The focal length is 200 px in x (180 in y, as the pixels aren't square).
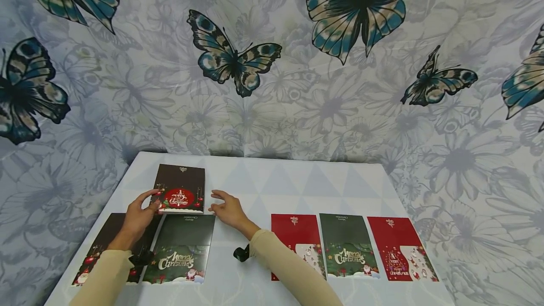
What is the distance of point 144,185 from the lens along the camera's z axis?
2.182 feet

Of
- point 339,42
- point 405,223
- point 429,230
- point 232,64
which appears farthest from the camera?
point 405,223

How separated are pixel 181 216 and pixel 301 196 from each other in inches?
15.79

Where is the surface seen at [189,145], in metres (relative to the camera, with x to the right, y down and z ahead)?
(-0.309, -0.030, 0.732)

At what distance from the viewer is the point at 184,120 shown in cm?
63.5

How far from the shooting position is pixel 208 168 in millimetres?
745

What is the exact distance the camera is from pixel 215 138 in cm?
77.2

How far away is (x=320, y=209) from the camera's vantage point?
26.20 inches

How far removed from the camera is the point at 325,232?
94.0 centimetres

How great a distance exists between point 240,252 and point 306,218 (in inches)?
10.14

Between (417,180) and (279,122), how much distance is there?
1.707 feet

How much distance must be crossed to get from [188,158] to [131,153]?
0.690 feet

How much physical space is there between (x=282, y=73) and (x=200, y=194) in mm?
493

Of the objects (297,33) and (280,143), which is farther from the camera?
(280,143)

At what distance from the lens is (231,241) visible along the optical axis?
1.889 ft

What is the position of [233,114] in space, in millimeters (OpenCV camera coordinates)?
(-136, -146, 675)

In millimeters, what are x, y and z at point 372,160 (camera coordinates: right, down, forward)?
(447, 37, 882)

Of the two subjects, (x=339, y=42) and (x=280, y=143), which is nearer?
(x=339, y=42)

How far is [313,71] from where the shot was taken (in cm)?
51.0

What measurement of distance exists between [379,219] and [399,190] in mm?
180

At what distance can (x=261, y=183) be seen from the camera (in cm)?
72.3

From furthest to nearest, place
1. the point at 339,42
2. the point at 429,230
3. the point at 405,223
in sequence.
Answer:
the point at 405,223 > the point at 429,230 > the point at 339,42

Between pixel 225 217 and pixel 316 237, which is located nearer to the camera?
pixel 225 217
